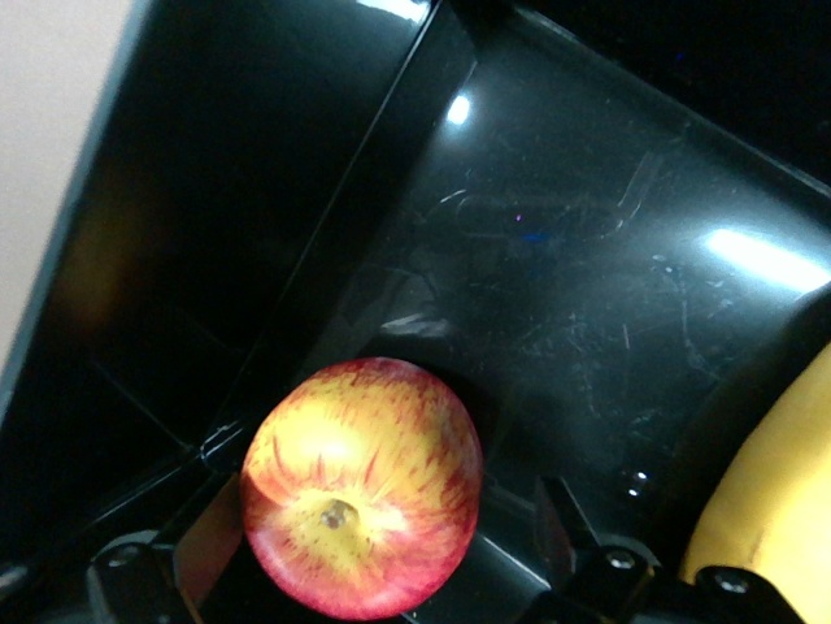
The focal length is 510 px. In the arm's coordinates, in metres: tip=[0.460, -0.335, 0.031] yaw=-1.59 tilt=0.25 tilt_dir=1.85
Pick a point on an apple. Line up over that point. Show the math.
Apple: at (361, 481)
Going straight down, the gripper lands at: (388, 508)
Offset right in the image: about 0.003 m
Offset up in the image: about 0.026 m
Image right, in the arm's axes = (cos(yaw), sin(yaw)) = (cos(-1.59), sin(-1.59)) = (-0.019, -1.000)
Image up, in the arm's axes = (-sin(yaw), cos(yaw)) = (1.000, -0.019)
Move = offset right * image right + offset up * image up = 0.003 * (-0.019, -1.000) + 0.026 * (1.000, -0.019) = (0.026, -0.003) m
Target = tip + move = (0.460, -0.335) + (0.026, -0.003) = (0.486, -0.338) m
Length of the move = sqrt(0.026^2 + (-0.003)^2) = 0.026 m
Lined up to begin with (within 0.02 m)? 0.026 >= 0.02, so no
